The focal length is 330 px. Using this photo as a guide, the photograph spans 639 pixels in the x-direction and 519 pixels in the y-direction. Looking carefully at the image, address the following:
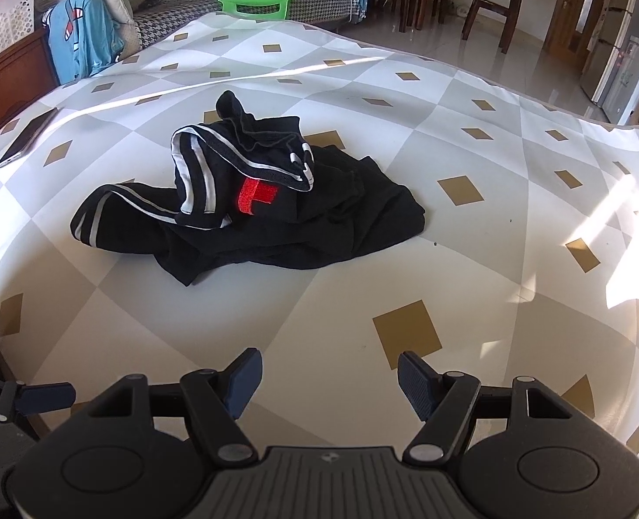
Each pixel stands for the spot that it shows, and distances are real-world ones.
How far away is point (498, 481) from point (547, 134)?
2.266ft

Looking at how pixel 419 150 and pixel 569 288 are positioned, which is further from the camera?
pixel 419 150

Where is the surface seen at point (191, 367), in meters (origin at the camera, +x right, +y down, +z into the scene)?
(-0.092, 0.076, 0.211)

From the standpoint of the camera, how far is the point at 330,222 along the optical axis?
252mm

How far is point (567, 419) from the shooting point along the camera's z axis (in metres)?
0.056

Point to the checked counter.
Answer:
[480,257]

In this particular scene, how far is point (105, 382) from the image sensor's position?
19.9 centimetres

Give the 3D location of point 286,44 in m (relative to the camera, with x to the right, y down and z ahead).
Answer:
(-0.088, -0.550, 0.697)

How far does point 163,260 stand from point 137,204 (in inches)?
2.08

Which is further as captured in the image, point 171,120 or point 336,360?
point 171,120

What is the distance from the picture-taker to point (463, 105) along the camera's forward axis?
538 millimetres

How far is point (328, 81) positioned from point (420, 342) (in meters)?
0.531

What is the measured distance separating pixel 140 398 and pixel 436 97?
2.124 ft

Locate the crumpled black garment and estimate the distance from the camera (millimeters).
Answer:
(257, 222), 242 millimeters

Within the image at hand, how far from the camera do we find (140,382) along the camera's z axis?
0.254 feet

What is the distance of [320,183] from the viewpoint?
252mm

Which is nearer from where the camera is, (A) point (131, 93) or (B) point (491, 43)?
(A) point (131, 93)

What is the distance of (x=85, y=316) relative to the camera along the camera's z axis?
23.0 centimetres

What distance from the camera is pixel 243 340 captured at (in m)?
0.225
